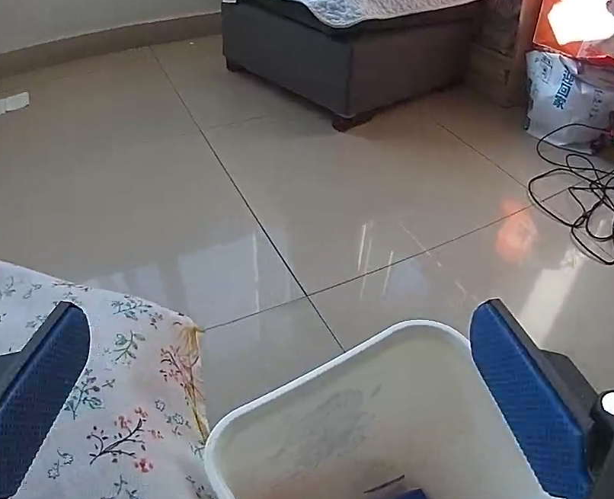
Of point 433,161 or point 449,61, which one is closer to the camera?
point 433,161

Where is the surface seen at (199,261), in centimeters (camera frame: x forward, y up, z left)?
(78.9, -2.3, 18.1)

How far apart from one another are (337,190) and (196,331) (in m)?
0.55

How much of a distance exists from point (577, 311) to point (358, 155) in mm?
583

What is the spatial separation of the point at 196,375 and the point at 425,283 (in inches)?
18.32

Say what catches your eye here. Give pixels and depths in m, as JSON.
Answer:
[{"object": "white plastic bin", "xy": [329, 419], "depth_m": 0.390}]

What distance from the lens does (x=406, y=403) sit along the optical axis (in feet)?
1.41

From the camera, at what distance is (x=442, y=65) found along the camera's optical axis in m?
1.23

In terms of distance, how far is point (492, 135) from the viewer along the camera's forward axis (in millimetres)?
1145

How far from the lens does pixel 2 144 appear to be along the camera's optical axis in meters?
1.04

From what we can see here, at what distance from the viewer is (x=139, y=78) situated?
1.34m

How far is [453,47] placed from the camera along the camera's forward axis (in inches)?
47.77

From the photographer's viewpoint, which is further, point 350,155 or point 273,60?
point 273,60

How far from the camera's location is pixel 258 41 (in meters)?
1.20

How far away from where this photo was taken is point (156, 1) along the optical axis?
1.51 m

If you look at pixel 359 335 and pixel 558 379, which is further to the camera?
pixel 359 335

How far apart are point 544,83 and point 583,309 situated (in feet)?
2.23

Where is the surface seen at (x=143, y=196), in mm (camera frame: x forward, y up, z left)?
(913, 103, 332)
